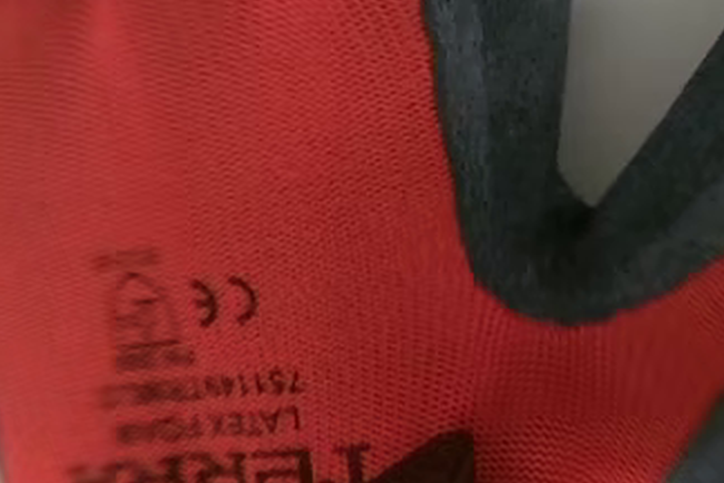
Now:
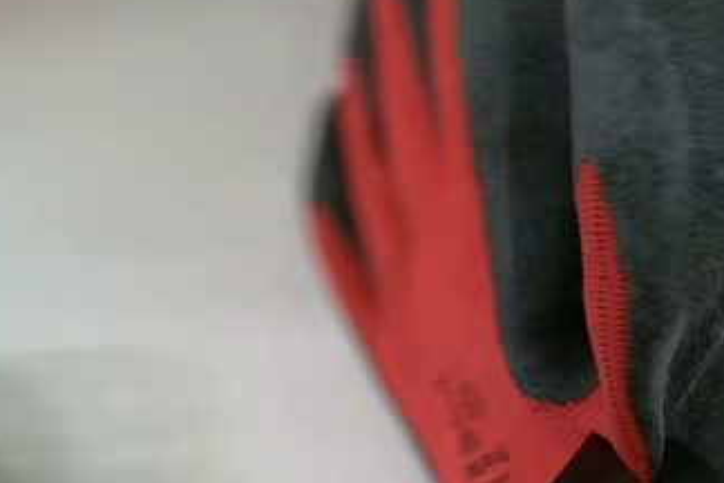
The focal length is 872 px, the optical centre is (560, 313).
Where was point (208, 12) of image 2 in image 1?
out of view
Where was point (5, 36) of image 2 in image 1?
out of view
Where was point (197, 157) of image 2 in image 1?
out of view
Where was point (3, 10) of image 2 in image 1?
out of view
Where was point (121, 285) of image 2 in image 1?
out of view
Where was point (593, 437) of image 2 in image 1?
on the gripper
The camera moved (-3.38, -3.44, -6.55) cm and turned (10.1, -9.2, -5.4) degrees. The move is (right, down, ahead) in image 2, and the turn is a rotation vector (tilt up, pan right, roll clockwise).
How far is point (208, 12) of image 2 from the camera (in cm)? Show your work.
Same point in image 1: out of view, so can't triangulate
Depth by eye: about 22.9 cm
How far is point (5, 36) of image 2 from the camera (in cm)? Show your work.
Same point in image 1: out of view, so can't triangulate
Depth by eye: about 24.8 cm
